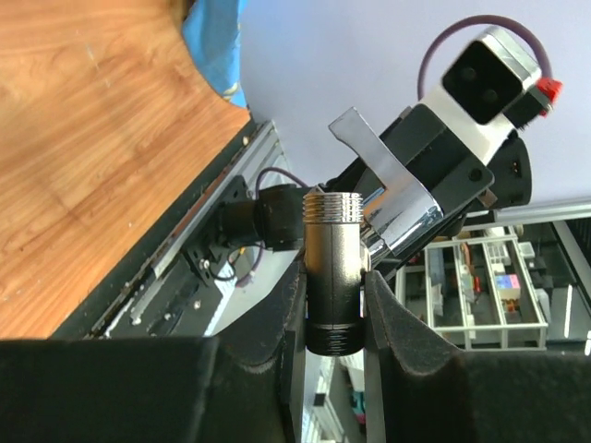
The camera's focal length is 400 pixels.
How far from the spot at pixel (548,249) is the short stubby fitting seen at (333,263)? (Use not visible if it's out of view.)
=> Approx. 5.554 m
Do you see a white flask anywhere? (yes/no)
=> No
